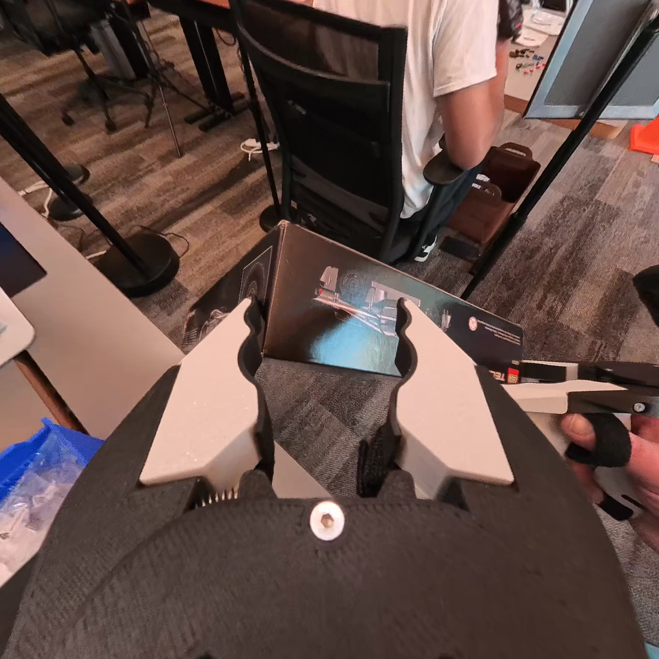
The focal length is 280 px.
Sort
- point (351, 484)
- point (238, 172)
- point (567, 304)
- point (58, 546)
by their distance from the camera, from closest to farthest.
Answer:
point (58, 546) → point (351, 484) → point (567, 304) → point (238, 172)

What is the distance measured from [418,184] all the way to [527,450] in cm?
88.3

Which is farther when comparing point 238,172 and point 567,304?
point 238,172

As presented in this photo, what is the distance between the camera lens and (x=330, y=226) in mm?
987

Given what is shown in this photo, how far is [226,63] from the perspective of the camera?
2.60 metres

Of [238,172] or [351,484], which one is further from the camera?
[238,172]

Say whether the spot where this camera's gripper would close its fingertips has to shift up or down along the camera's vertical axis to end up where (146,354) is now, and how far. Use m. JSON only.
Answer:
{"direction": "down", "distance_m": 0.055}

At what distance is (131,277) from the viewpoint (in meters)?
1.37

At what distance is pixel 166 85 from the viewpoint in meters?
2.48

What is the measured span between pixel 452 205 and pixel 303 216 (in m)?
0.57

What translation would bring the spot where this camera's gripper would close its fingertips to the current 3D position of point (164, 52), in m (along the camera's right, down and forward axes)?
(-1.703, -2.837, 2.697)

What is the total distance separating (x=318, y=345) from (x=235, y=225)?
1.72 m

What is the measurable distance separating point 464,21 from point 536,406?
2.374 feet

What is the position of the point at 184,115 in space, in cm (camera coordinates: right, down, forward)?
(-118.3, -173.9, 225.1)

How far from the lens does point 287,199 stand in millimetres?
1039

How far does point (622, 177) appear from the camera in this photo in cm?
176.5

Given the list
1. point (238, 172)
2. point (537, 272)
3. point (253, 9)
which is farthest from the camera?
point (238, 172)

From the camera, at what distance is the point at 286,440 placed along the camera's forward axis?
1.07 m

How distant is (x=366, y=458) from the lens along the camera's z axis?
557 millimetres

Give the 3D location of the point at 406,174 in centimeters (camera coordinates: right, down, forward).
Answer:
(21.6, -43.5, 77.4)

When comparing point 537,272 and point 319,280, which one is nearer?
point 319,280

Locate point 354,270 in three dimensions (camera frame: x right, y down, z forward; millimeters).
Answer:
(14, -33, 157)

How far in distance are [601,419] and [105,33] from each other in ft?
12.74

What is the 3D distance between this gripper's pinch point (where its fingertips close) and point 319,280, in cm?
1.3

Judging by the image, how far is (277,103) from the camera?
2.375 ft

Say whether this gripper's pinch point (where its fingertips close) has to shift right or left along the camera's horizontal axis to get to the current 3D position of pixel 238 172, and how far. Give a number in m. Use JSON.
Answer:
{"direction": "left", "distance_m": 0.620}

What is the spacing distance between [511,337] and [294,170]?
0.93 m
